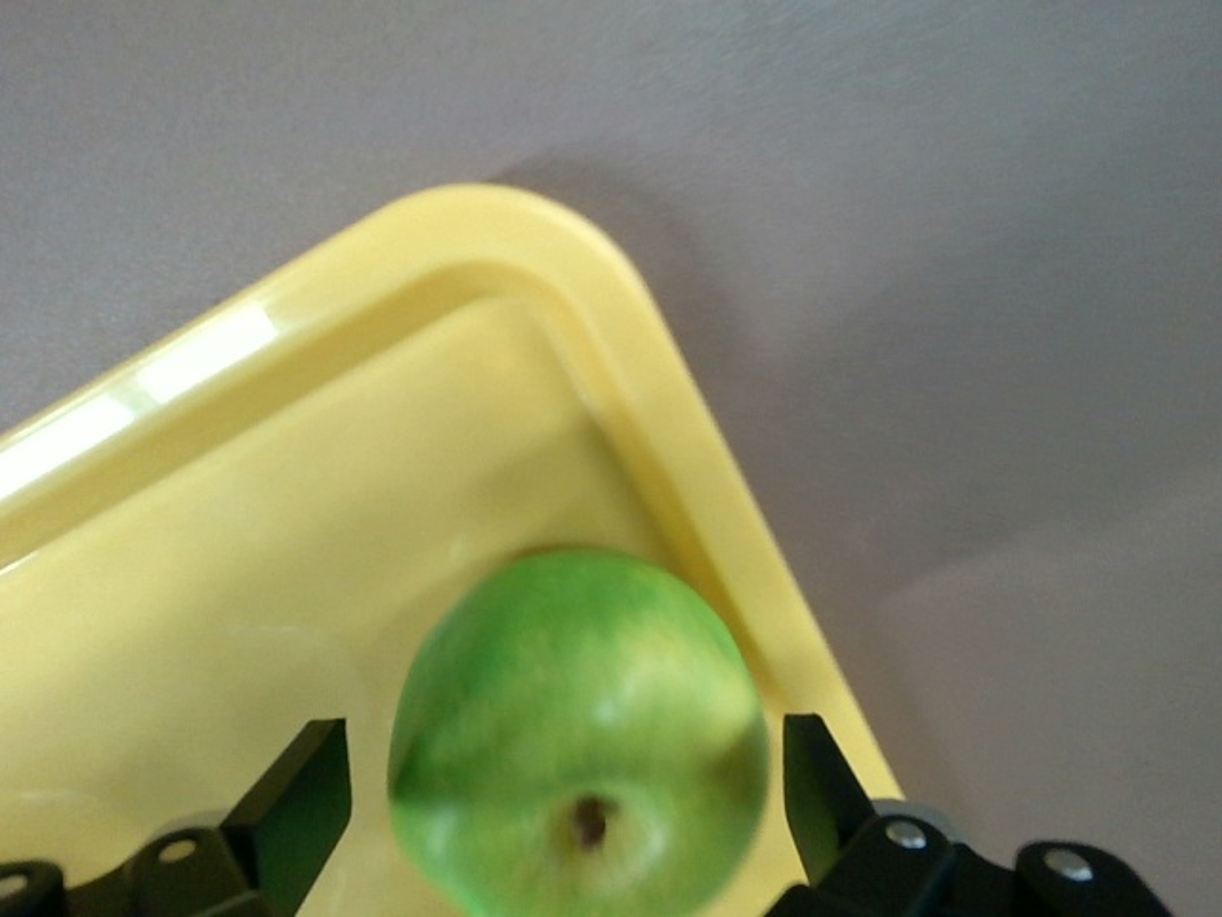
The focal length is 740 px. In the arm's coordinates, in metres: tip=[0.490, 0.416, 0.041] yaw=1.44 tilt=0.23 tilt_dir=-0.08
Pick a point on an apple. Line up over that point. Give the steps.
Apple: pixel (579, 744)
Going straight down, the gripper lands at: (566, 730)
Gap right in the picture ≈ 0.003 m
Gap up in the picture ≈ 0.020 m
Picture right, in the arm's axes = (cos(yaw), sin(yaw)) = (cos(1.44), sin(1.44)) = (0.130, 0.991)
Picture up, in the arm's axes = (-sin(yaw), cos(yaw)) = (-0.991, 0.130)
Move = gap right × picture right + gap up × picture up = 0.003 × (0.130, 0.991) + 0.020 × (-0.991, 0.130) = (-0.019, 0.006) m
Target = tip + move = (0.490, 0.416) + (-0.019, 0.006) = (0.471, 0.422) m
Distance to move = √((-0.019)² + 0.006²) = 0.01992 m
Already lined up (within 0.02 m)? 0.01992 < 0.02, so yes
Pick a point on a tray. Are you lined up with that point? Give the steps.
Tray: pixel (243, 524)
Going straight down, the gripper lands at: (566, 730)
Gap right in the picture ≈ -0.082 m
Gap up in the picture ≈ 0.035 m
Picture right, in the arm's axes = (cos(yaw), sin(yaw)) = (cos(1.44), sin(1.44)) = (0.130, 0.991)
Picture up, in the arm's axes = (-sin(yaw), cos(yaw)) = (-0.991, 0.130)
Move = gap right × picture right + gap up × picture up = -0.082 × (0.130, 0.991) + 0.035 × (-0.991, 0.130) = (-0.045, -0.077) m
Target = tip + move = (0.490, 0.416) + (-0.045, -0.077) = (0.445, 0.339) m
Distance to move = √((-0.045)² + (-0.077)²) = 0.089 m
Lined up (within 0.02 m)? 0.089 ≥ 0.02, so no
